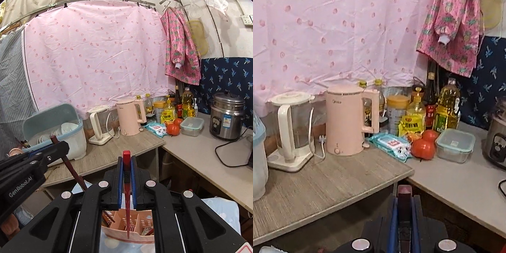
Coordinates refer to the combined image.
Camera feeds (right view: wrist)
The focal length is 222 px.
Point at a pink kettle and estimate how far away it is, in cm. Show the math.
Position in the image: (350, 123)
Endpoints: (326, 120), (379, 119)
Size in pixels = √((379 − 326)² + (120 − 119)²) = 53 px
True size ≈ 18.8 cm
Distance from the camera = focal length × true size / size in pixels = 222 × 18.8 / 53 = 78.7 cm
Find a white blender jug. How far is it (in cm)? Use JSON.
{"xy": [293, 134], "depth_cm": 63.8}
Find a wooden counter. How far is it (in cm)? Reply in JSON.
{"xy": [318, 198], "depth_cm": 55.4}
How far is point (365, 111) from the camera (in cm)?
78.4
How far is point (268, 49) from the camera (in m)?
0.570
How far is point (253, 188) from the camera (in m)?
0.468
